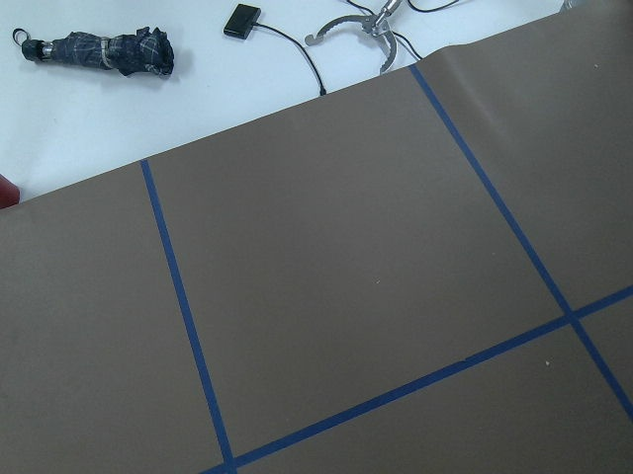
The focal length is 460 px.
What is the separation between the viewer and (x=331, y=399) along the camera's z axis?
0.495 metres

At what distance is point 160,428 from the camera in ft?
1.614

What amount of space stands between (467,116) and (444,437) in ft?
1.353

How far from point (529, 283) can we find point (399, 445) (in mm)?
237

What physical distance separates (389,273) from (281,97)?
40.1 centimetres

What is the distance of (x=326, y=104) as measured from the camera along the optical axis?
64.8 cm

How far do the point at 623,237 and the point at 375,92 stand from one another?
1.204 feet

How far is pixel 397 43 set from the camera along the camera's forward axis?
822mm

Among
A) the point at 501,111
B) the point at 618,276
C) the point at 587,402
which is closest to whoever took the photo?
the point at 587,402

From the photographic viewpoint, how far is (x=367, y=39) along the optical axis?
828mm

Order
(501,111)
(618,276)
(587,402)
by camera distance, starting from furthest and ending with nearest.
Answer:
1. (501,111)
2. (618,276)
3. (587,402)

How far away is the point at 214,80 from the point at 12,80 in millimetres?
374

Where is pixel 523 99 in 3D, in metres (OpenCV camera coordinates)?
(0.287, -0.194, 0.635)

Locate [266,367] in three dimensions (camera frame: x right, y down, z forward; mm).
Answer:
(-56, 144, 511)

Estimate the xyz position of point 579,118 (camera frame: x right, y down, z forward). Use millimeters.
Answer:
(355, -162, 619)

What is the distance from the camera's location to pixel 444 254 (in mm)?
553

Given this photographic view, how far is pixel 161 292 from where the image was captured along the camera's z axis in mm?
551

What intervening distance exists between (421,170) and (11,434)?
22.39 inches

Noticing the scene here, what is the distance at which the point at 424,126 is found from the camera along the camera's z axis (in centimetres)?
62.6

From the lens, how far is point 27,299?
556 millimetres

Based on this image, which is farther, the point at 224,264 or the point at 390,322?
the point at 224,264

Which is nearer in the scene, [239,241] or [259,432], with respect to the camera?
[259,432]

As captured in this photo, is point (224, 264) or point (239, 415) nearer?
point (239, 415)
